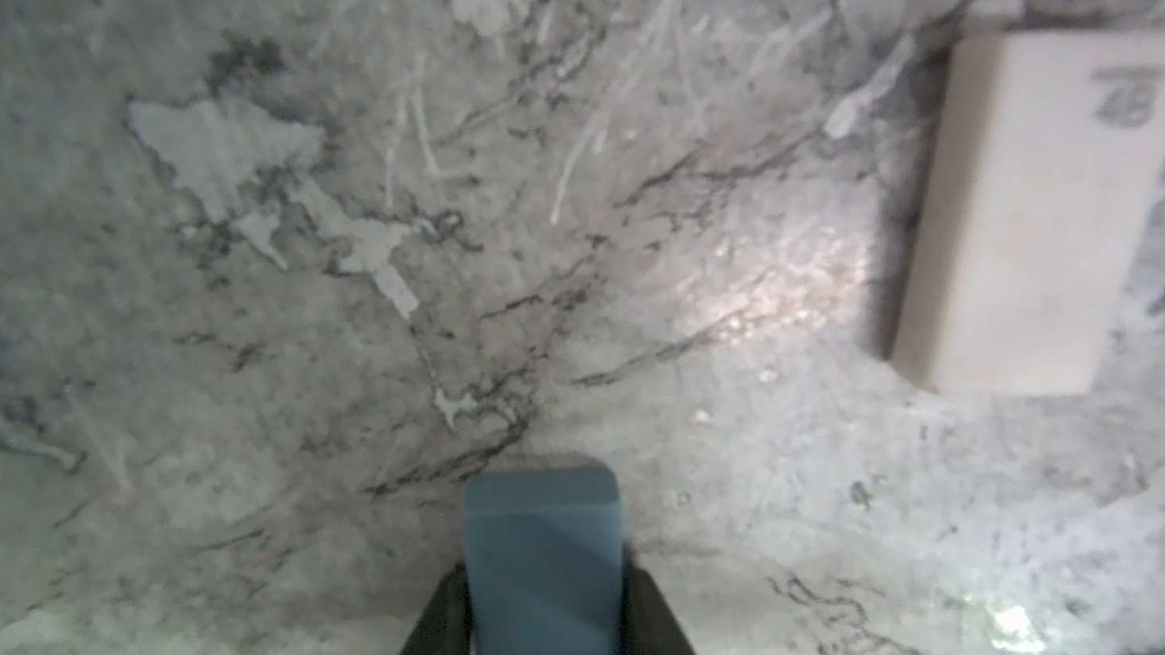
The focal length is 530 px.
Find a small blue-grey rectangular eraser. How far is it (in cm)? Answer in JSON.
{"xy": [539, 517], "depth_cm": 8.0}
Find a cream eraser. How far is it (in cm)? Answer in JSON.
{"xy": [1061, 110], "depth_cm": 6.4}
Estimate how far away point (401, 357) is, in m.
0.082
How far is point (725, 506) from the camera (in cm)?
9.0
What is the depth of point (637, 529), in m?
0.092
